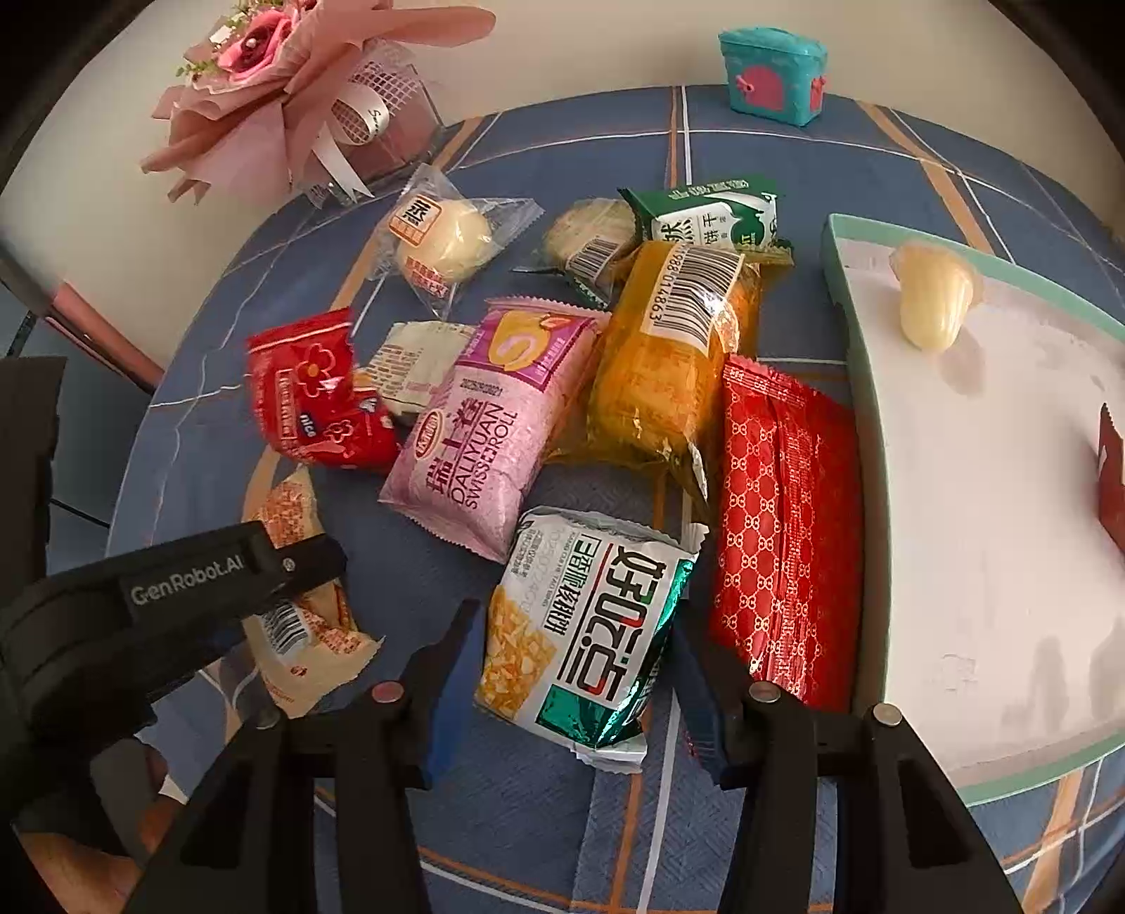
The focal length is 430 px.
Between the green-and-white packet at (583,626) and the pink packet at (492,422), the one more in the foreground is the green-and-white packet.
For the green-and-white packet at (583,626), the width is 1.9 inches.
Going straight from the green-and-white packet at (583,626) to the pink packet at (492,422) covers 2.8 inches.
